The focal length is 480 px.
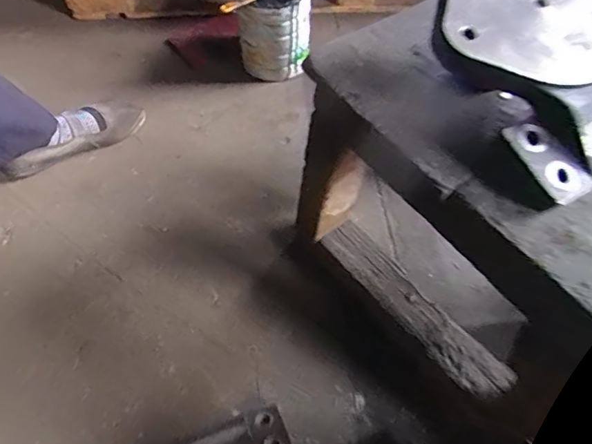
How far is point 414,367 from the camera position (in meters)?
0.596

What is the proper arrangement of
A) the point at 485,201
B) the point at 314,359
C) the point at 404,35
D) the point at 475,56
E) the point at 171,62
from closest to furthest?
the point at 475,56 < the point at 485,201 < the point at 404,35 < the point at 314,359 < the point at 171,62

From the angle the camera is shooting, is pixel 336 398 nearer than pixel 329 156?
No

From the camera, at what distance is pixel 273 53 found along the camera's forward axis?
81.0 cm

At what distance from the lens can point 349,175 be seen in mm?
536

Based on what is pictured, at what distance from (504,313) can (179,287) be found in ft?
1.379

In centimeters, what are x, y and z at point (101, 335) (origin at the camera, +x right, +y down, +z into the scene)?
(-25.0, 14.5, 62.3)

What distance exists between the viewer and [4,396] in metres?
0.575

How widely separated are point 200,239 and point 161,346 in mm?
154

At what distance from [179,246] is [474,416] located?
0.424 meters

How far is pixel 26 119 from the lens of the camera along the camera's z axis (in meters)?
0.652

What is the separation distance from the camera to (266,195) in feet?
2.370

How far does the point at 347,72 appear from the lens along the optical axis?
1.364ft

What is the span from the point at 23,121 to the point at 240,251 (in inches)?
13.87

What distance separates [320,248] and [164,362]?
0.807 ft

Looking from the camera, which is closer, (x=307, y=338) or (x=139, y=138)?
(x=307, y=338)

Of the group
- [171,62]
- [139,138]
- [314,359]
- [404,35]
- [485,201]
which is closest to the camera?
[485,201]

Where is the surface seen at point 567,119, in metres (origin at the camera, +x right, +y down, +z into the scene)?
(0.190, -0.073, 0.338)

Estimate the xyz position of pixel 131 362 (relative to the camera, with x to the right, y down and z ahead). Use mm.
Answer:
(-206, 174, 608)

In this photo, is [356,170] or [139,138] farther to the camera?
[139,138]

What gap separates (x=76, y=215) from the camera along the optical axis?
70.1 centimetres

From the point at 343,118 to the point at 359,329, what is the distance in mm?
311

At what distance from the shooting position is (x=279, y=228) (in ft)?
2.249
